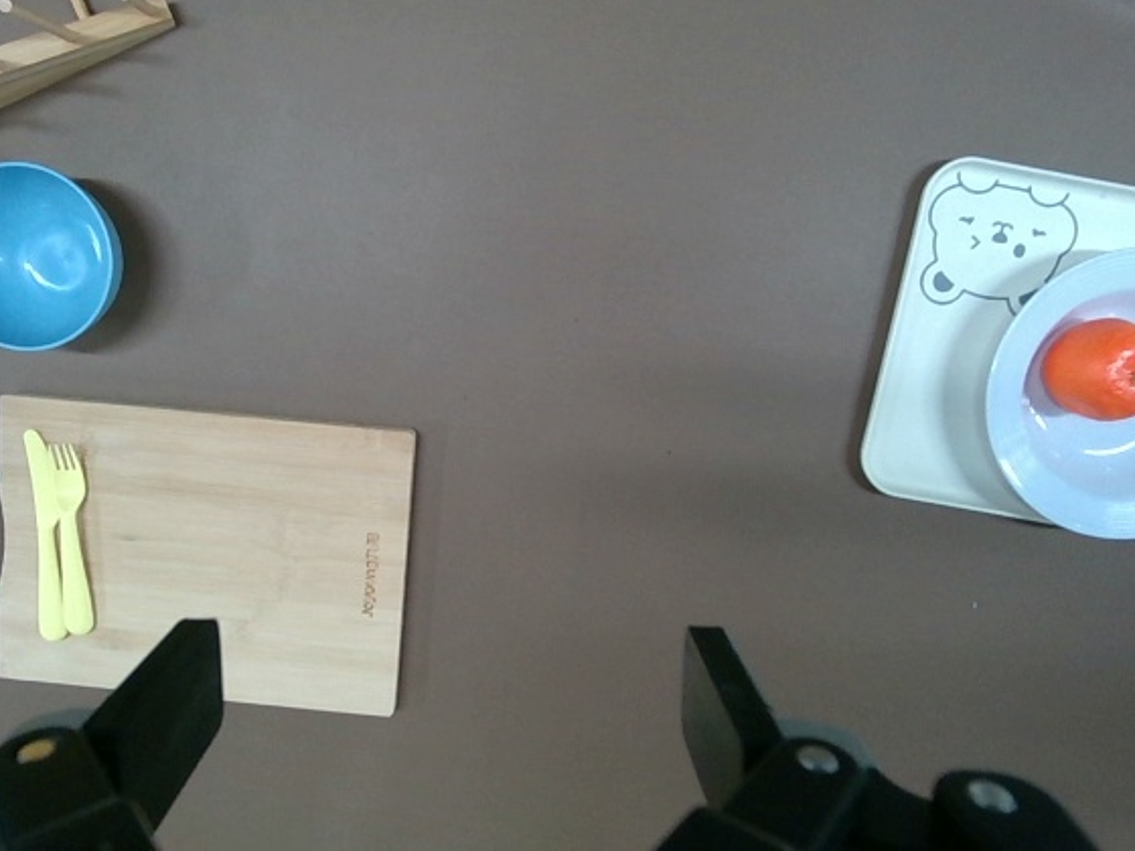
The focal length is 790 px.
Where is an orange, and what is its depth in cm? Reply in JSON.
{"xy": [1095, 367], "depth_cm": 54.6}
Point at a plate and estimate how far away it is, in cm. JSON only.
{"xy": [1034, 436], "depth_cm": 61.4}
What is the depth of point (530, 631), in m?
0.642
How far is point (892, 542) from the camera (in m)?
0.629
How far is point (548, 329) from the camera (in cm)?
61.3
